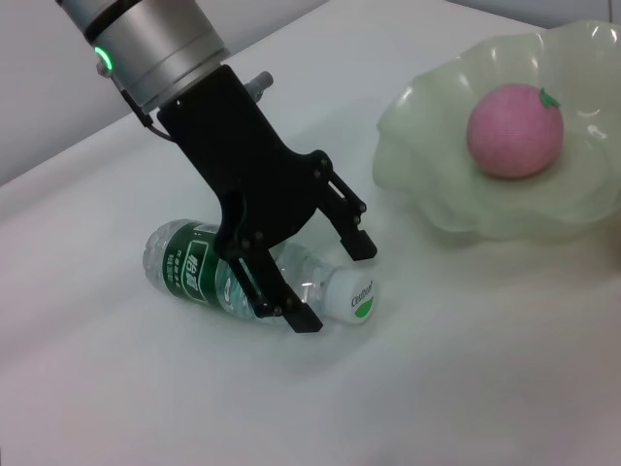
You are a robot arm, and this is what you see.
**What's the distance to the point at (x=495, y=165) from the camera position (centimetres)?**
40.4 centimetres

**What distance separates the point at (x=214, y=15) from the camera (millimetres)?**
784 millimetres

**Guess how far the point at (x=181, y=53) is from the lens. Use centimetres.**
27.7 centimetres

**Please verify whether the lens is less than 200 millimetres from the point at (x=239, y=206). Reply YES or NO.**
NO

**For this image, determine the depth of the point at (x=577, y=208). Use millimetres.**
382 millimetres

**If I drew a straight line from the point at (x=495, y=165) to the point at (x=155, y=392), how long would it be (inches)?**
10.9 inches

